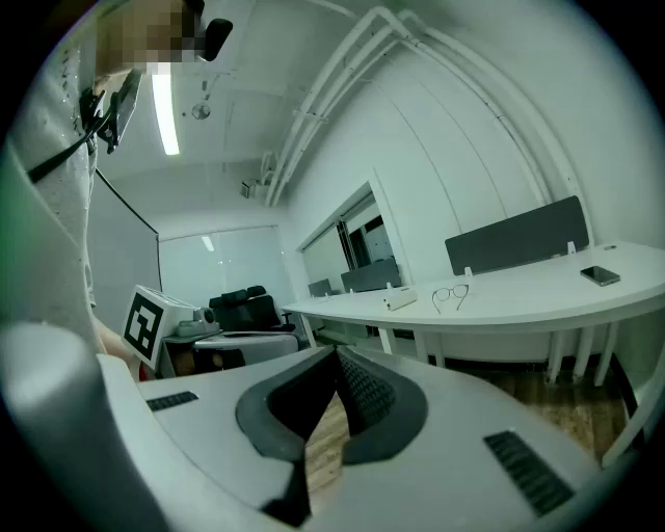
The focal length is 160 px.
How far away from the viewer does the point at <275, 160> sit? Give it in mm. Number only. 2317
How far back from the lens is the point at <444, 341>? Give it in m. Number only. 1.00
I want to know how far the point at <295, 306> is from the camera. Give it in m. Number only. 2.19
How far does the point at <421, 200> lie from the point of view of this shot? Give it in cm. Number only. 104
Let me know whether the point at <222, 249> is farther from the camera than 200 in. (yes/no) no
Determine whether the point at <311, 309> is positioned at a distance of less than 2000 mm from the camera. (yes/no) yes
